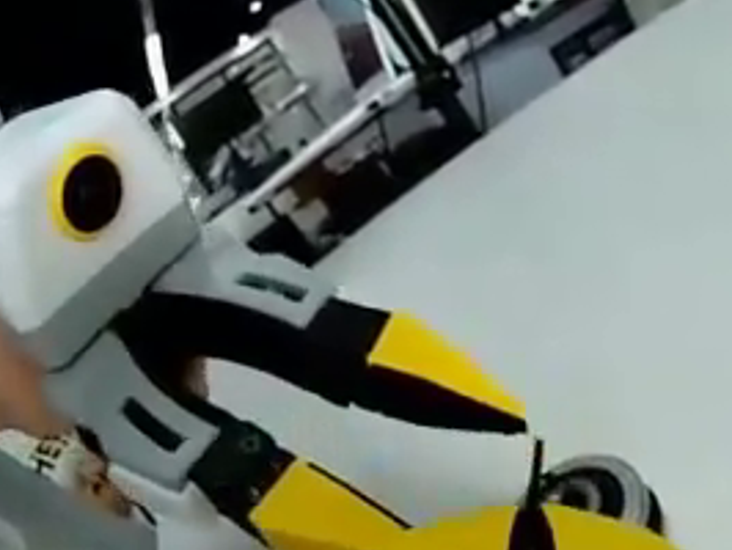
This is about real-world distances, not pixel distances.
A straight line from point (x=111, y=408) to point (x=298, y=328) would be 6 centimetres long.
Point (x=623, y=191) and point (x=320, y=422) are 23 centimetres apart.
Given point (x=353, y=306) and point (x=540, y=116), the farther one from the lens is point (x=540, y=116).
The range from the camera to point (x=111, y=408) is 16 centimetres.
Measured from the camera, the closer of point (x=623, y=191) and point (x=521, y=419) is point (x=521, y=419).
